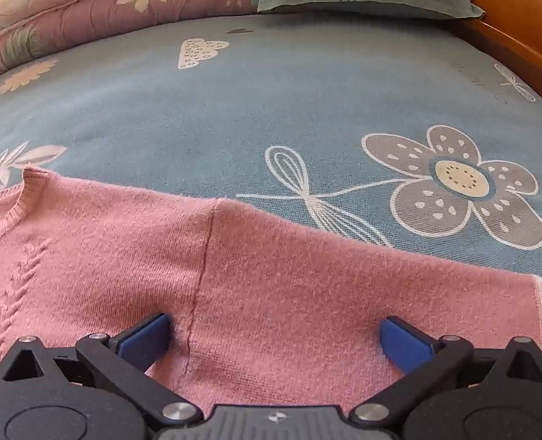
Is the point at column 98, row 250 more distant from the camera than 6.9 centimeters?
Yes
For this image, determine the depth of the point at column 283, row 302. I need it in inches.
About 5.6 inches
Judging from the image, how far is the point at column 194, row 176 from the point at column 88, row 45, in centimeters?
About 58.1 centimeters
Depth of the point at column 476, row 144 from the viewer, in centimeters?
About 25.7 centimeters
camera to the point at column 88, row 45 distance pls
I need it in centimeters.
About 54.6 centimeters
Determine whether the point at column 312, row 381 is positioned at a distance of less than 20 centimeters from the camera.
Yes
